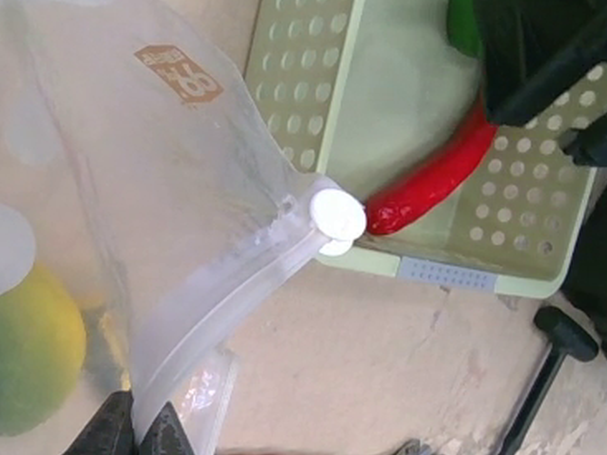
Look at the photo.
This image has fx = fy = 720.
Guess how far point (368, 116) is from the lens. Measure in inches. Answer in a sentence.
Point (368, 116) has a depth from the camera of 17.4 in.
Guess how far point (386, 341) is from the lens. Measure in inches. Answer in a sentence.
Point (386, 341) has a depth from the camera of 19.5 in.
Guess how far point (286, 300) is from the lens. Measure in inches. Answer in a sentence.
Point (286, 300) has a depth from the camera of 17.0 in.
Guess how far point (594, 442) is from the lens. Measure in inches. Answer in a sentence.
Point (594, 442) has a depth from the camera of 27.9 in.
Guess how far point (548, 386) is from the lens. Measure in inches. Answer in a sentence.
Point (548, 386) has a depth from the camera of 24.0 in.
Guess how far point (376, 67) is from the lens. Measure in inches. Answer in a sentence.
Point (376, 67) has a depth from the camera of 17.3 in.
